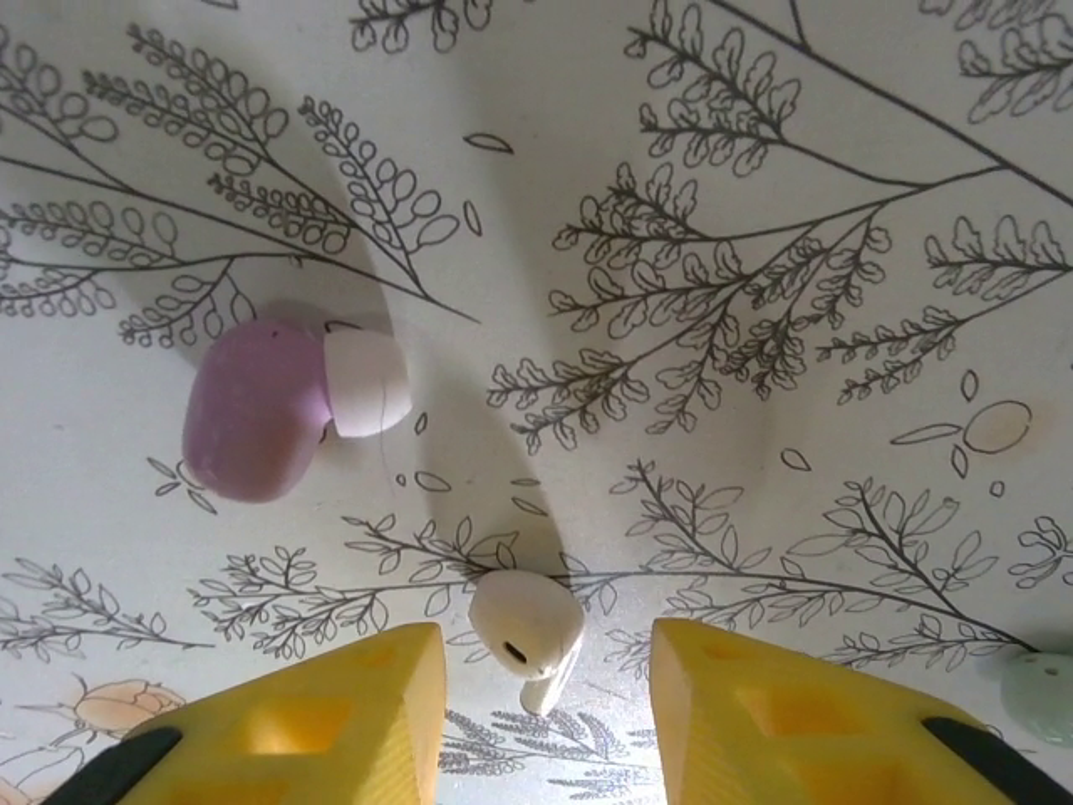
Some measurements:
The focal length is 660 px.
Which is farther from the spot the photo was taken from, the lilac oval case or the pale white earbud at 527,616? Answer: The pale white earbud
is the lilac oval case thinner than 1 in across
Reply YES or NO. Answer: YES
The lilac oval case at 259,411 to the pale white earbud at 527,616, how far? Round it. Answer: Around 2 in
